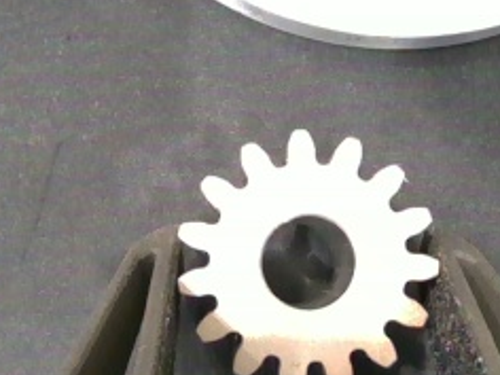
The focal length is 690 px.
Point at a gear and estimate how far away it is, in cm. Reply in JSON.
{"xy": [310, 191], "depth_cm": 11.5}
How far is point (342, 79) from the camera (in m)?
0.136
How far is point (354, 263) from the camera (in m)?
0.115
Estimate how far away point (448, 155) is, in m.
0.137
